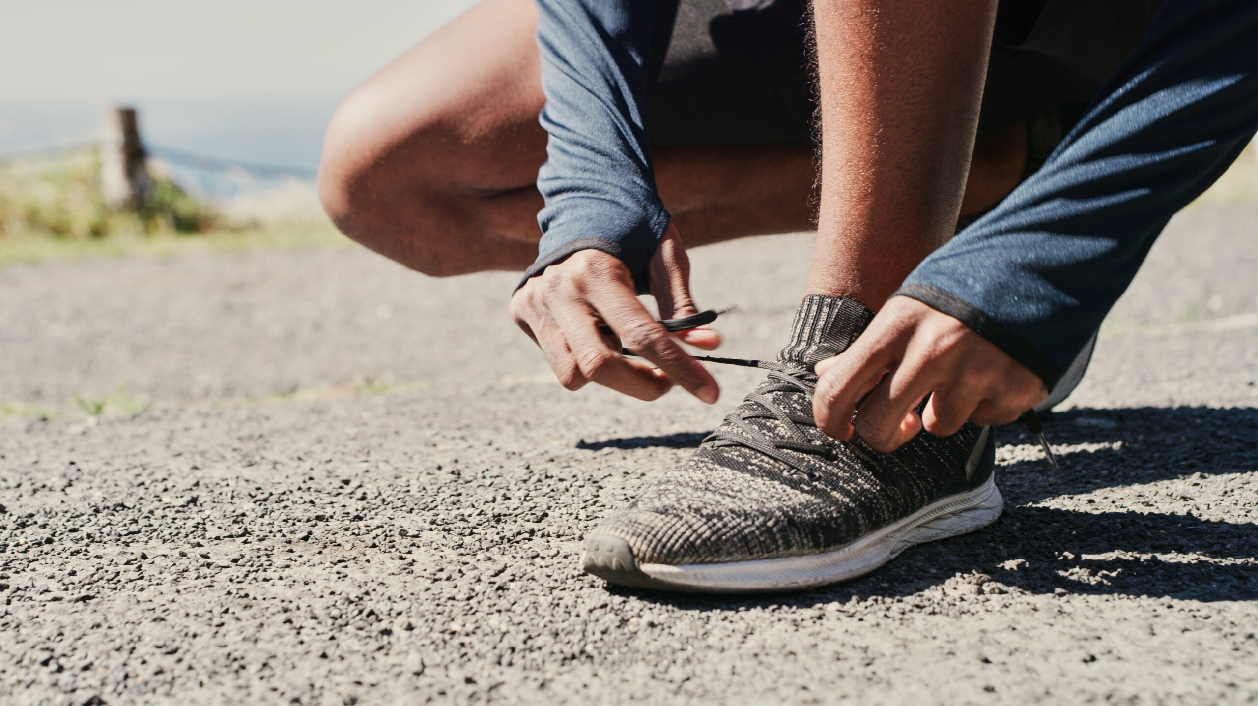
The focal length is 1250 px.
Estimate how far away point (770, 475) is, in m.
0.838
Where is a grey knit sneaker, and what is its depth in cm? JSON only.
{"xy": [794, 488], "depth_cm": 82.6}
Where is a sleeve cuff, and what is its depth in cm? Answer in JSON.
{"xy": [985, 329], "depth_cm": 70.8}
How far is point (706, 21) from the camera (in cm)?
112.2
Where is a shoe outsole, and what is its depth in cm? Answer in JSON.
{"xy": [796, 569], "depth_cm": 80.6}
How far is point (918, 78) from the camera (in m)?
0.793
